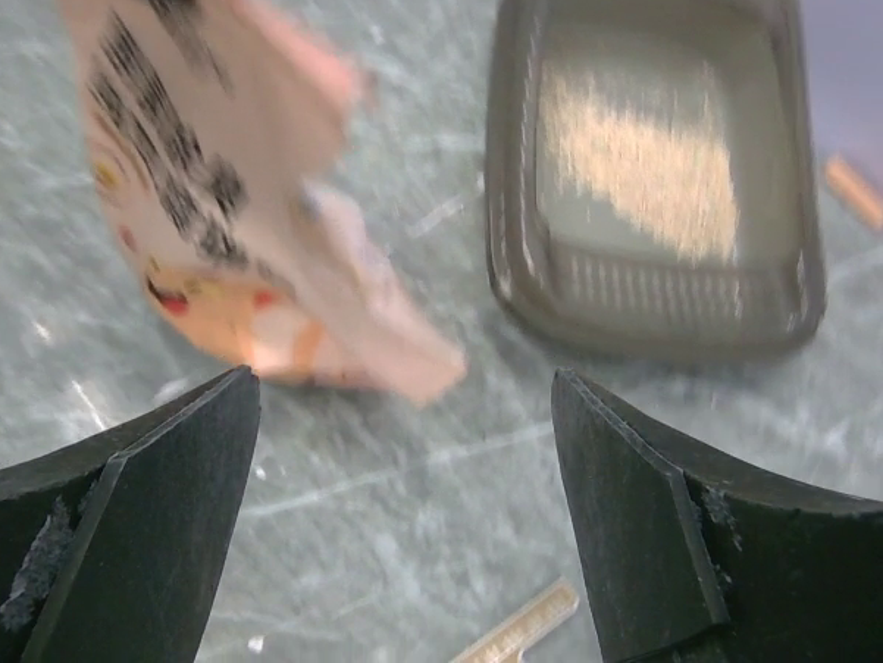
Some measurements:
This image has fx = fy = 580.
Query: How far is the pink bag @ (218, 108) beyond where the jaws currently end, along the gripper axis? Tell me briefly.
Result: Roughly 13.2 centimetres.
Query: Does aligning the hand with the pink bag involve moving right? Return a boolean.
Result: False
